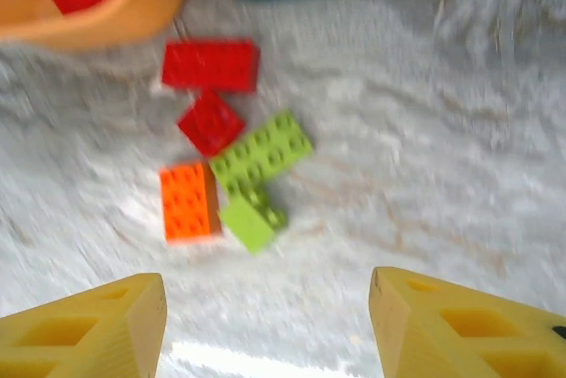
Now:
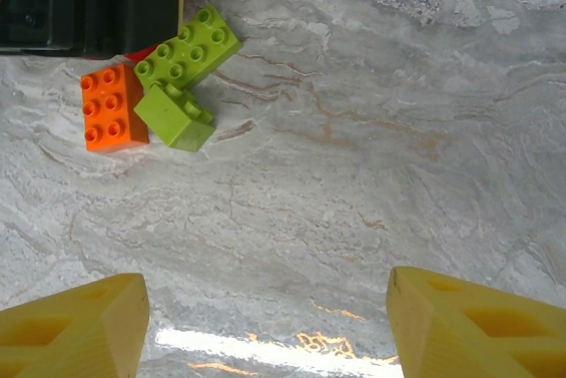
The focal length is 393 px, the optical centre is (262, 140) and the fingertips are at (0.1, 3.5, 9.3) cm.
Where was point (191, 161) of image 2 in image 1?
[264, 256]
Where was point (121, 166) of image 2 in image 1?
[194, 254]
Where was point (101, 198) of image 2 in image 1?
[174, 282]
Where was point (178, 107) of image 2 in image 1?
[262, 219]
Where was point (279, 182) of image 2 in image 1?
[351, 284]
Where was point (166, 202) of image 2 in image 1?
[239, 292]
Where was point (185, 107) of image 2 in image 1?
[267, 217]
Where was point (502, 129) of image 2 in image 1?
out of view
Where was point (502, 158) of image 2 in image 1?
out of view
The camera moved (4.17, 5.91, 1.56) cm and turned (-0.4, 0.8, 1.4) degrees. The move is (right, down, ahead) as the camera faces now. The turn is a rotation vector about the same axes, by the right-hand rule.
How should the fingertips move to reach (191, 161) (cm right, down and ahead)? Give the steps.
Match in image 1: (264, 256)
Lens distortion: small
Without the rotation = (264, 256) rotated by (0.4, -0.8, -1.4) degrees = (261, 253)
Shift in y = 253 − 161 = 92 px
Pixels from centre = 253 − 140 = 113 px
Depth = (focal length × move down − pixels from centre × move ahead) / shift = (393 × 5.91 − 113 × 1.56) / 92 = (2322.63 − 176.28) / 92 = 2146.35 / 92 = 23.3 cm
Right of the camera = (x − centre x) × depth / focal length = (191 − 262) × 23.3 / 393 = -4.2 cm
Down from the camera = (y − centre y) × depth / focal length = (161 − 140) × 23.3 / 393 = 1.2 cm
From the fingertips = (right, down, depth) − fingertips = (-4.2, 1.2, 23.3) − (0.1, 3.5, 9.3) = (-4.3, -2.3, 14.0) cm
Would closing now pinch that exact spot? no
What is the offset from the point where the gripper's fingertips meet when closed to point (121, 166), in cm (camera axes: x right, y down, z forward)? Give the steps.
Match in image 1: (194, 254)
Lens distortion: small
Without the rotation = (194, 254) rotated by (0.4, -0.8, -1.4) degrees = (191, 253)
Shift in y = 253 − 166 = 87 px
Pixels from centre = 253 − 140 = 113 px
Depth = (focal length × move down − pixels from centre × move ahead) / shift = (393 × 5.91 − 113 × 1.56) / 87 = (2322.63 − 176.28) / 87 = 2146.35 / 87 = 24.7 cm
Right of the camera = (x − centre x) × depth / focal length = (121 − 262) × 24.7 / 393 = -8.9 cm
Down from the camera = (y − centre y) × depth / focal length = (166 − 140) × 24.7 / 393 = 1.6 cm
From the fingertips = (right, down, depth) − fingertips = (-8.9, 1.6, 24.7) − (0.1, 3.5, 9.3) = (-9.0, -1.9, 15.4) cm
Would closing now pinch that exact spot? no
